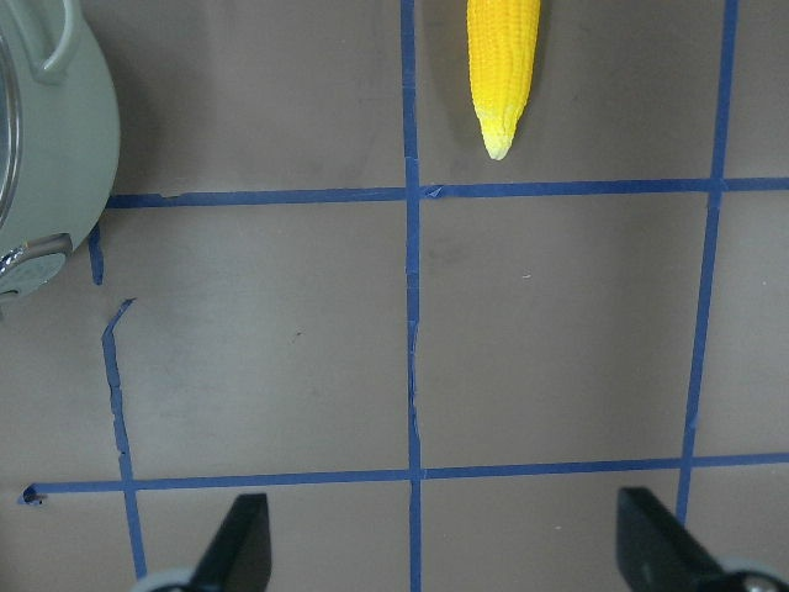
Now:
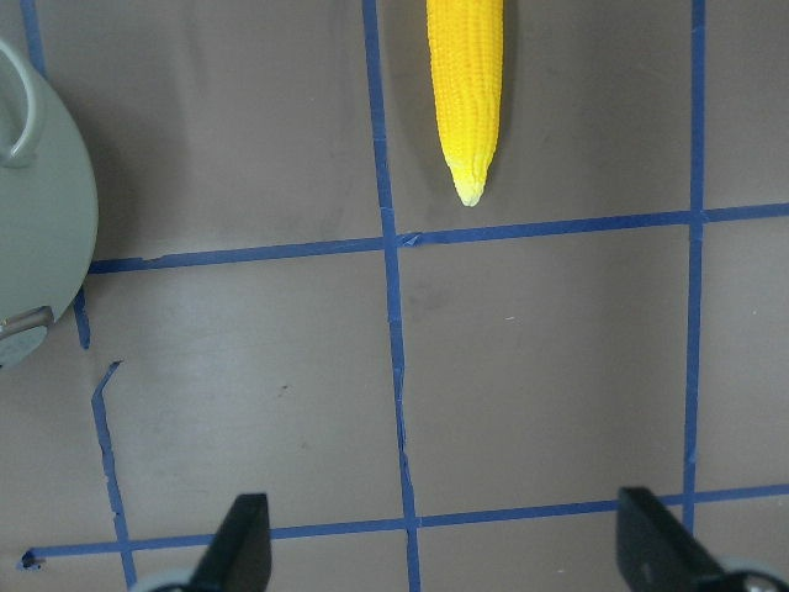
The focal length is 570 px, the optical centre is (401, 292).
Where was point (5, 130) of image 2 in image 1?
[37, 45]
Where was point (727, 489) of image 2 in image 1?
[724, 455]
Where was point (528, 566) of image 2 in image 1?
[526, 522]
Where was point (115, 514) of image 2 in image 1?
[120, 453]
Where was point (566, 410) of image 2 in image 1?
[574, 370]
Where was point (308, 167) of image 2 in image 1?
[335, 111]
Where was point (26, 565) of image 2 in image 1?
[27, 500]
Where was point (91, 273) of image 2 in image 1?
[109, 207]
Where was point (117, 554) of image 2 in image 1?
[120, 493]
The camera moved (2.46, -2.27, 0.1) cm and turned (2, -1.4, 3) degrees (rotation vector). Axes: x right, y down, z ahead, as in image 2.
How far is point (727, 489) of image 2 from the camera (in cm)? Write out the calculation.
In image 1: (724, 455)
Lens distortion: small
With the camera's turn undone = (724, 455) rotated by (-2, 1.4, -3) degrees = (755, 461)
Parallax in x = 755 - 727 = 28 px
Pixels from centre = 755 - 401 = 354 px
Depth = (focal length * move right - pixels from centre * move ahead) / parallax = (570 * 2.46 - 354 * 0.1) / 28 = (1402.2 - 35.4) / 28 = 1366.8 / 28 = 48.8 cm
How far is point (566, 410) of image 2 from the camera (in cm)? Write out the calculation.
In image 1: (574, 370)
Lens distortion: small
With the camera's turn undone = (574, 370) rotated by (-2, 1.4, -3) degrees = (595, 381)
Parallax in x = 595 - 566 = 29 px
Pixels from centre = 595 - 401 = 194 px
Depth = (focal length * move right - pixels from centre * move ahead) / parallax = (570 * 2.46 - 194 * 0.1) / 29 = (1402.2 - 19.4) / 29 = 1382.8 / 29 = 47.7 cm
